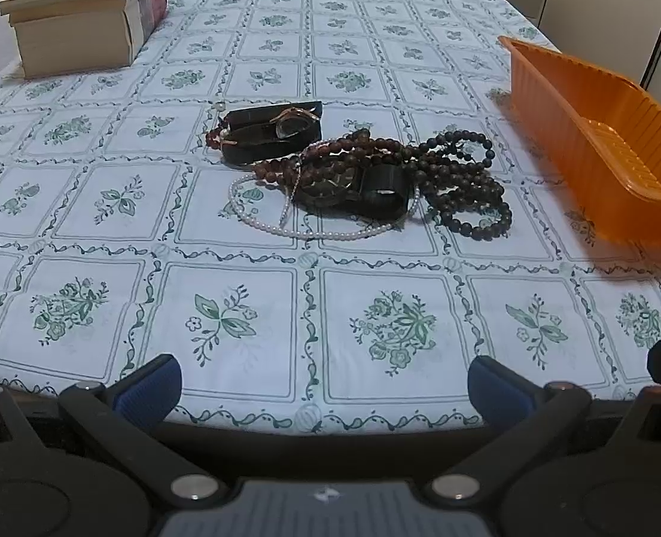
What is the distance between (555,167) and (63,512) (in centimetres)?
41.9

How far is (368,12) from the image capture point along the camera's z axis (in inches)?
24.52

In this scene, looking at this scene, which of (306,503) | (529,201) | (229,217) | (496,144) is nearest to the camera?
(306,503)

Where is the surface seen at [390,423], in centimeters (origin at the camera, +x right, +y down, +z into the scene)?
(2.7, 7.1, 19.5)

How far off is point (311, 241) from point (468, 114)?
0.800 ft

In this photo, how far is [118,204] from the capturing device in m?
0.28

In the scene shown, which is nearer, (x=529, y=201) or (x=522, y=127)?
(x=529, y=201)

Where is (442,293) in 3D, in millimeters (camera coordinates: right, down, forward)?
(64, 15, 252)

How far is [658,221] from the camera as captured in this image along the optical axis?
26.7 cm

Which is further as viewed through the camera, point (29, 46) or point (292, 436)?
point (29, 46)

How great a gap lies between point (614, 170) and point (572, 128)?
8.1 centimetres

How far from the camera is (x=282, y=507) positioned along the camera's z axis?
0.178ft

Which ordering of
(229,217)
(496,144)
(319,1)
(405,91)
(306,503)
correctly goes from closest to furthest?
(306,503) → (229,217) → (496,144) → (405,91) → (319,1)

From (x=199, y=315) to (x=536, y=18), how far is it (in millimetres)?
2271

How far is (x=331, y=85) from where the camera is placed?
1.395 feet

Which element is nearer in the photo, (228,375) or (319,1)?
(228,375)

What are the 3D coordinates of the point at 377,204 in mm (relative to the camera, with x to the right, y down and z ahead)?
(31, -42, 290)

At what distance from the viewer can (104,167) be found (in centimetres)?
30.8

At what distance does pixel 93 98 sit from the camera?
38.7cm

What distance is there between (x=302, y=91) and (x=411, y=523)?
16.39 inches

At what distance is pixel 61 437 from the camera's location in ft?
0.25

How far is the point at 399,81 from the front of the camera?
44.6 cm

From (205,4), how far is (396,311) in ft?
2.04
